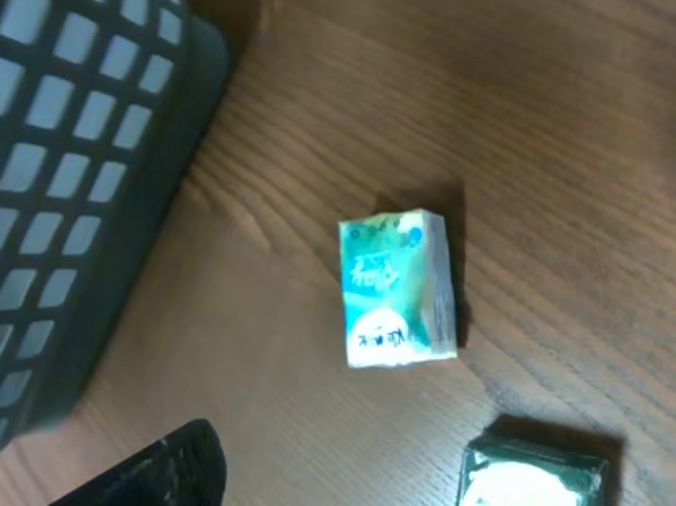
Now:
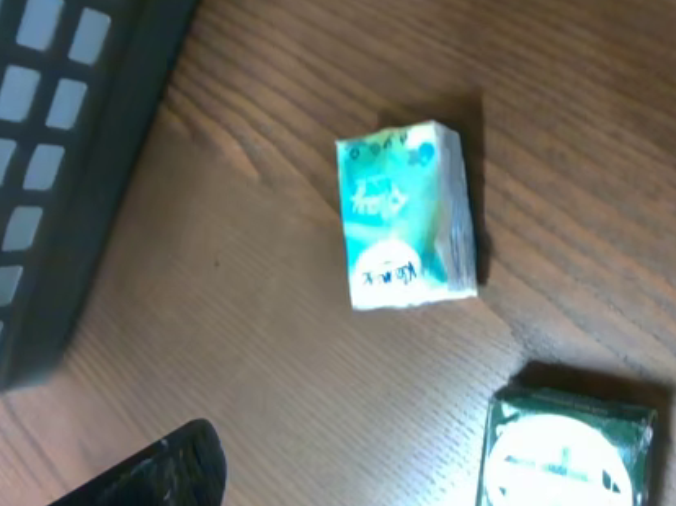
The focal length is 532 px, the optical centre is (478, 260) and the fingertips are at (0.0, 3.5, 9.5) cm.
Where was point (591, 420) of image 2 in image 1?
[550, 467]
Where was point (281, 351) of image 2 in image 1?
[283, 404]
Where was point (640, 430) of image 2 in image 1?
[591, 476]
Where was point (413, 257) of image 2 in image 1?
[401, 324]
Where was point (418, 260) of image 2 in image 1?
[406, 327]
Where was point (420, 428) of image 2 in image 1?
[404, 474]
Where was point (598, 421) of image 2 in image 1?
[556, 469]
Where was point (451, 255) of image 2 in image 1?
[434, 321]
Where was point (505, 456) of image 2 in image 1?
[476, 499]
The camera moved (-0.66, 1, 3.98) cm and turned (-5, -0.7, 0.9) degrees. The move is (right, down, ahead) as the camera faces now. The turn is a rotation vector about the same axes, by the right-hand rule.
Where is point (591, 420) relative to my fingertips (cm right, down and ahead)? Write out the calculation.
Match in image 1: (550, 467)
Lens distortion: small
Without the rotation = (550, 467) rotated by (5, 0.7, -0.9) degrees = (557, 414)
Shift in x = 557 − 591 = -34 px
Pixels from centre = 557 − 478 = 79 px
Depth = (focal length × move right − pixels from centre × move ahead) / shift = (532 × (-0.66) − 79 × 3.98) / (-34) = (-351.12 − 314.42) / (-34) = -665.54 / (-34) = 19.6 cm
Right of the camera = (x − centre x) × depth / focal length = (591 − 478) × 19.6 / 532 = 4.2 cm
Down from the camera = (y − centre y) × depth / focal length = (420 − 260) × 19.6 / 532 = 5.9 cm
From the fingertips = (right, down, depth) − fingertips = (4.2, 5.9, 19.6) − (0.0, 3.5, 9.5) = (4.2, 2.4, 10.1) cm
Between the fingers? no
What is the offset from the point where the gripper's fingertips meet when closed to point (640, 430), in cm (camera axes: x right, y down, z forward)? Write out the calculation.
Match in image 1: (591, 476)
Lens distortion: small
Without the rotation = (591, 476) rotated by (5, 0.7, -0.9) degrees = (597, 422)
Shift in x = 597 − 640 = -43 px
Pixels from centre = 597 − 478 = 119 px
Depth = (focal length × move right − pixels from centre × move ahead) / shift = (532 × (-0.66) − 119 × 3.98) / (-43) = (-351.12 − 473.62) / (-43) = -824.74 / (-43) = 19.2 cm
Right of the camera = (x − centre x) × depth / focal length = (640 − 478) × 19.2 / 532 = 5.8 cm
Down from the camera = (y − centre y) × depth / focal length = (430 − 260) × 19.2 / 532 = 6.1 cm
From the fingertips = (right, down, depth) − fingertips = (5.8, 6.1, 19.2) − (0.0, 3.5, 9.5) = (5.8, 2.6, 9.7) cm
Between the fingers? no
